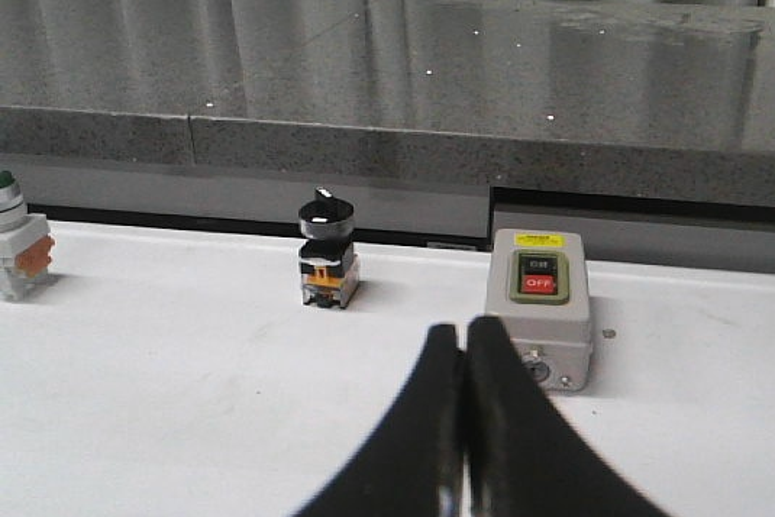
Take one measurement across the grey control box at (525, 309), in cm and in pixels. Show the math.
Physical span ≈ 5.5 cm
Edge pixels: (486, 309), (588, 309)
Span in pixels = 588 - 486 = 102 px
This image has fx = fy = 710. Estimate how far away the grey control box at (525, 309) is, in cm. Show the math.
Depth = focal length × physical span / span in pixels = 710 × 5.5 / 102 = 38.3 cm
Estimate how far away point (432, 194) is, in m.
0.534
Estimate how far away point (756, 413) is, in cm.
38.3
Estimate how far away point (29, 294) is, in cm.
47.3
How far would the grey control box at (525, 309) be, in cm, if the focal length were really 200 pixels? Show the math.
Depth = focal length × physical span / span in pixels = 200 × 5.5 / 102 = 10.8 cm
